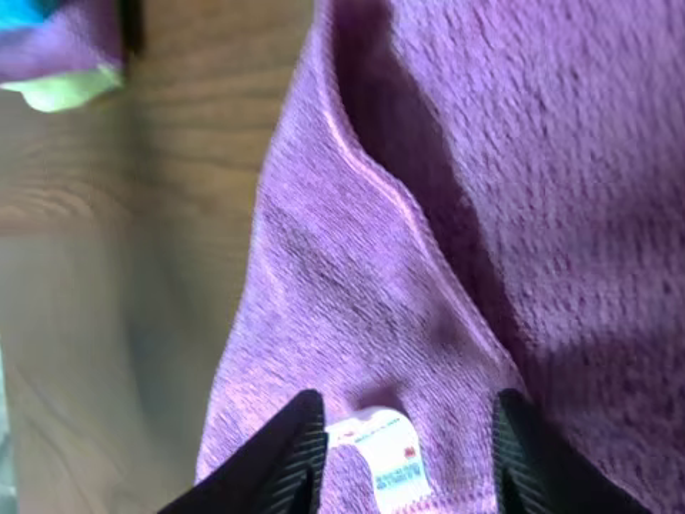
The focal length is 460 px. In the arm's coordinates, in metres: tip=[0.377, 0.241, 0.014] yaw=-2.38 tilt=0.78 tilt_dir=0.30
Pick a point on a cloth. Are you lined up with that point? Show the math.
Cloth: at (558, 219)
Spot straight below the gripper: (449, 400)
Gap right in the image ~ 0.021 m
Gap up in the image ~ 0.042 m
Image right, in the arm's axes = (cos(yaw), sin(yaw)) = (cos(-2.38), sin(-2.38)) = (-0.724, -0.690)
Image up, in the arm's axes = (-sin(yaw), cos(yaw)) = (0.690, -0.724)
Move = gap right * image right + gap up * image up = 0.021 * (-0.724, -0.690) + 0.042 * (0.690, -0.724) = (0.014, -0.045) m
New position = tip + move = (0.377, 0.241) + (0.014, -0.045) = (0.391, 0.196) m
Length of the move = sqrt(0.014**2 + (-0.045)**2) = 0.047 m
Lined up (within 0.02 m)? 0.047 >= 0.02, so no
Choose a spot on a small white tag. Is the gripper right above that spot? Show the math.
Small white tag: at (377, 430)
Spot straight below the gripper: (449, 400)
Gap right in the image ~ -0.020 m
Gap up in the image ~ -0.013 m
Image right, in the arm's axes = (cos(yaw), sin(yaw)) = (cos(-2.38), sin(-2.38)) = (-0.724, -0.690)
Image up, in the arm's axes = (-sin(yaw), cos(yaw)) = (0.690, -0.724)
Move = gap right * image right + gap up * image up = -0.020 * (-0.724, -0.690) + (-0.013) * (0.690, -0.724) = (0.006, 0.023) m
New position = tip + move = (0.377, 0.241) + (0.006, 0.023) = (0.383, 0.264) m
Length of the move = sqrt(0.006**2 + 0.023**2) = 0.024 m
Lined up (within 0.02 m)? 0.024 >= 0.02, so no
